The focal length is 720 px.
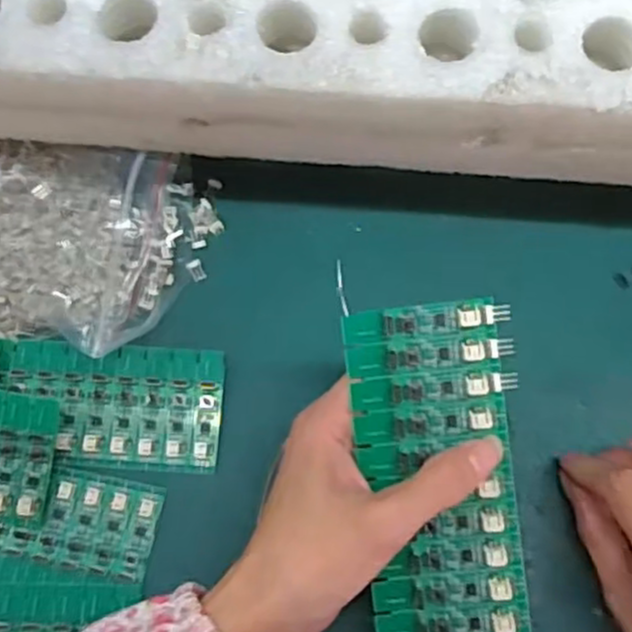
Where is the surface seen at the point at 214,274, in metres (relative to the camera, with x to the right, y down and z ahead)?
(-0.058, -0.024, 0.404)

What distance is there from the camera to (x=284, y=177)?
0.431 m

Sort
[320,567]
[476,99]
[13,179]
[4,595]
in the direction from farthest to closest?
[13,179]
[4,595]
[476,99]
[320,567]

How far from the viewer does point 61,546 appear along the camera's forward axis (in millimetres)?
348

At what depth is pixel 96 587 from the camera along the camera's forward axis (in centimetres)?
34.2

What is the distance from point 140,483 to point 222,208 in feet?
0.530

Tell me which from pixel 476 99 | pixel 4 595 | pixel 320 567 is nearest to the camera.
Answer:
pixel 320 567

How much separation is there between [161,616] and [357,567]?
8.2cm

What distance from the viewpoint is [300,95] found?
1.015ft

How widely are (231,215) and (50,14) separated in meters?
0.145

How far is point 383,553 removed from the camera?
0.278 metres

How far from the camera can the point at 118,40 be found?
0.309 metres

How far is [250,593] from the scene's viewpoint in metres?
0.281

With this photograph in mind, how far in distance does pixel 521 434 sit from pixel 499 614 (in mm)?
98

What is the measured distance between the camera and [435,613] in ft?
0.990

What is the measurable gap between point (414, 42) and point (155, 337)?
197mm

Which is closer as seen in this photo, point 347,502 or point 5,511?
point 347,502

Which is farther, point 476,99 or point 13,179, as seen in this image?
point 13,179

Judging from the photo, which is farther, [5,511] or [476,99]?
[5,511]

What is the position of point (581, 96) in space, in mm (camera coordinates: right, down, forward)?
(110, -92, 305)

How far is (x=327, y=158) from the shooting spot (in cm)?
36.4

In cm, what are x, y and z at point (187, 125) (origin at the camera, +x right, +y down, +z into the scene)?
(-6.2, -9.2, 34.4)

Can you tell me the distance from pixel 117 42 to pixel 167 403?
175 millimetres
